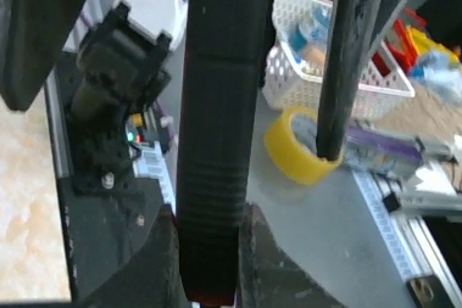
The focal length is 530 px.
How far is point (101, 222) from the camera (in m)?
0.521
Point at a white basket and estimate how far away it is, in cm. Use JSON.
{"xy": [294, 78], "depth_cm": 74.6}
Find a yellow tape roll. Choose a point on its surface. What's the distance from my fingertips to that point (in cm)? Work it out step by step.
Where the fingertips would meet: pixel (214, 214), depth ≈ 14.9 cm
Yellow tape roll: pixel (290, 134), depth ≈ 71.2 cm
Forward = object depth − fingertip depth = 71.2 − 14.9 = 56.3 cm
Right of the fingertips ≈ 10.2 cm
Down from the fingertips ≈ -3.5 cm
Total distance = √(forward² + right² + down²) = √(56.3² + 10.2² + (-3.5)²) = 57.3 cm
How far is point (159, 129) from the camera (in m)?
0.641
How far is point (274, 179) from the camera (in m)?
0.707
